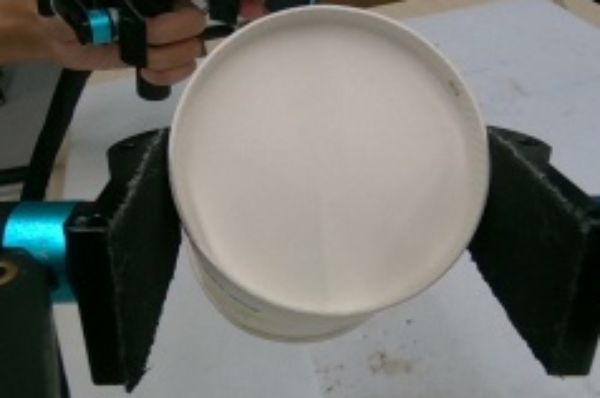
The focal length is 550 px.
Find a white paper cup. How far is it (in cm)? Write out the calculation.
Location: (328, 139)
Endpoints: (277, 13), (377, 312)
Size in pixels = sqrt((377 - 277)**2 + (312 - 13)**2) = 315 px
Actual size ~ 5.6 cm
Depth = focal length * actual size / size in pixels = 550 * 5.6 / 315 = 9.8 cm
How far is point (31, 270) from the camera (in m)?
0.070
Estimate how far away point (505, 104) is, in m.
0.444
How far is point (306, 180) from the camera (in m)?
0.097
